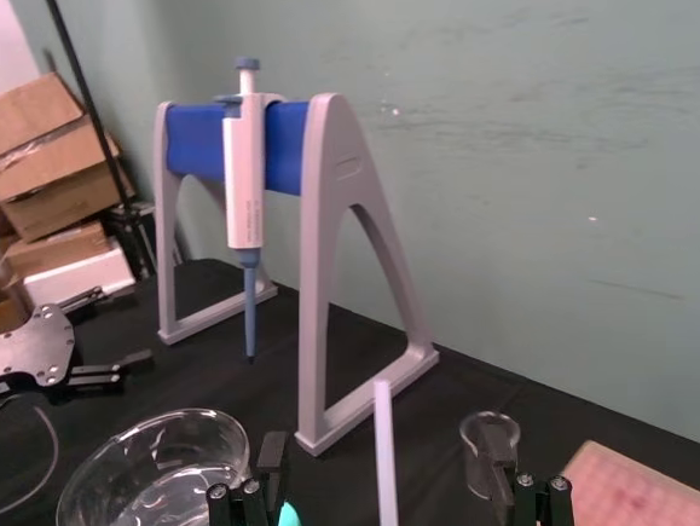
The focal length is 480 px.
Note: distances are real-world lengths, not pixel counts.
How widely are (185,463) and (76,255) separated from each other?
60.55 inches

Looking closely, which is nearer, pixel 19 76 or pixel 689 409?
pixel 689 409

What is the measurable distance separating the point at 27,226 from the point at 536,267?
5.311ft

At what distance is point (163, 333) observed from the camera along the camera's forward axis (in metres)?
0.589

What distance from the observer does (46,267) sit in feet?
5.149

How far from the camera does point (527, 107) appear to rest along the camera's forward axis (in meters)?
0.609

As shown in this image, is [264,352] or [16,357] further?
[264,352]

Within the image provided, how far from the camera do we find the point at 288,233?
1.140m

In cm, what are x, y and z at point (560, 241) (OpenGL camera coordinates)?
(28.9, 3.0, -64.8)

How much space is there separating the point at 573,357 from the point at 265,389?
1.568 feet

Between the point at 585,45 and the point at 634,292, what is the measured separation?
30.6 centimetres

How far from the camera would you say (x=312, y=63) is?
33.84 inches

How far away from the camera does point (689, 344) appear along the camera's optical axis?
1.883 feet

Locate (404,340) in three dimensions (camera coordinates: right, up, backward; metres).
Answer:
(0.060, -0.086, -0.526)

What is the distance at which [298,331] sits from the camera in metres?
0.575

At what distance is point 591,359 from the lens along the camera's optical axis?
684 millimetres

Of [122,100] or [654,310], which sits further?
[122,100]

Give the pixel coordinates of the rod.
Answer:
(385, 463)
